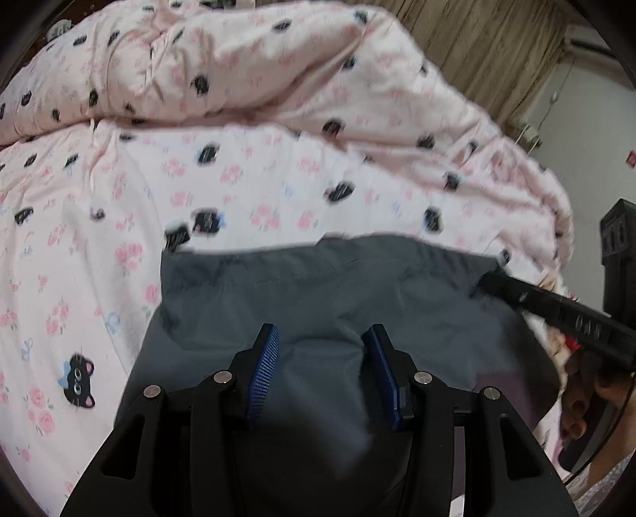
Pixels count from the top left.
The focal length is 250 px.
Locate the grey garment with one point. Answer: (318, 302)
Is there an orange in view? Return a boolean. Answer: False
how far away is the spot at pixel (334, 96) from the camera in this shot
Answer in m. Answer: 0.285 m
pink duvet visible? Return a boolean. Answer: True
